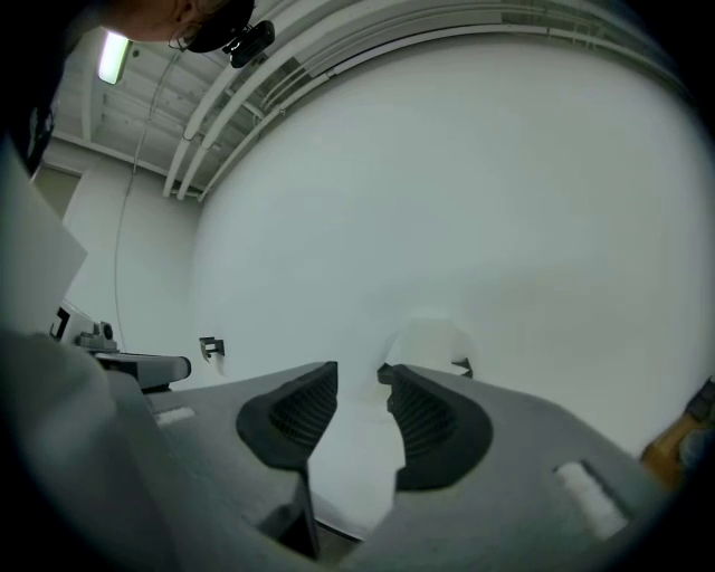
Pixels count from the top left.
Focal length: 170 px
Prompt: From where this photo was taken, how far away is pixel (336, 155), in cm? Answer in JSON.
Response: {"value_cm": 51.9}

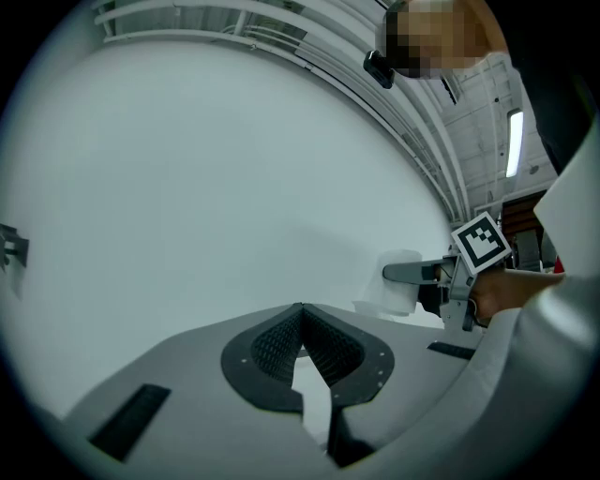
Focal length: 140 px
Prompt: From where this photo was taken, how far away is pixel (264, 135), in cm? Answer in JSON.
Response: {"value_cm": 43.2}

